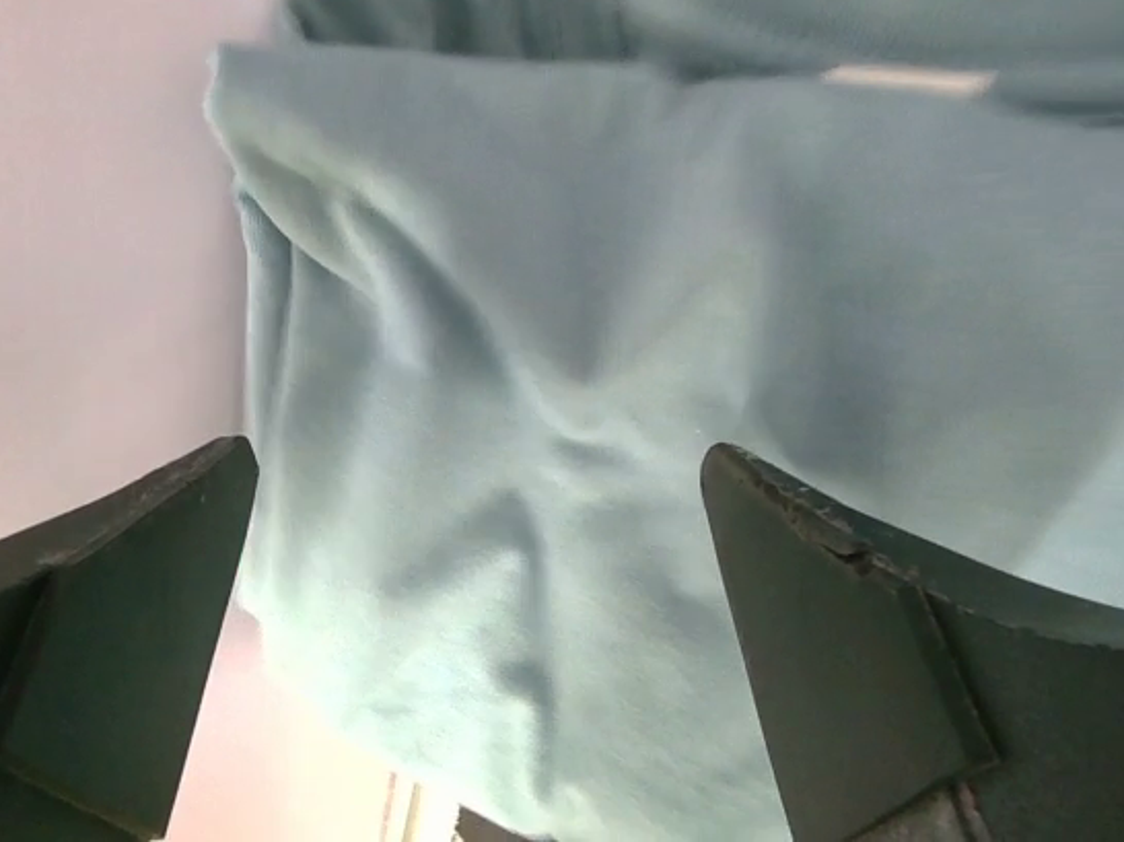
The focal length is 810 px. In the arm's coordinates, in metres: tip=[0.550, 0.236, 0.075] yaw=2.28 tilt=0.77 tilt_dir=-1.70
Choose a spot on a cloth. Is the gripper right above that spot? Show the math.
Cloth: pixel (579, 229)
Where the gripper would land: (539, 419)
Gap right in the picture ≈ 0.005 m
Gap up in the picture ≈ 0.039 m
Picture right, in the arm's axes = (cos(yaw), sin(yaw)) = (cos(2.28), sin(2.28)) = (-0.651, 0.759)
Picture up, in the arm's axes = (-sin(yaw), cos(yaw)) = (-0.759, -0.651)
Move = gap right * picture right + gap up * picture up = 0.005 * (-0.651, 0.759) + 0.039 * (-0.759, -0.651) = (-0.033, -0.022) m
New position = tip + move = (0.550, 0.236) + (-0.033, -0.022) = (0.517, 0.214) m
Distance to move = sqrt((-0.033)^2 + (-0.022)^2) = 0.040 m
Lined up (within 0.02 m)? 0.040 >= 0.02, so no
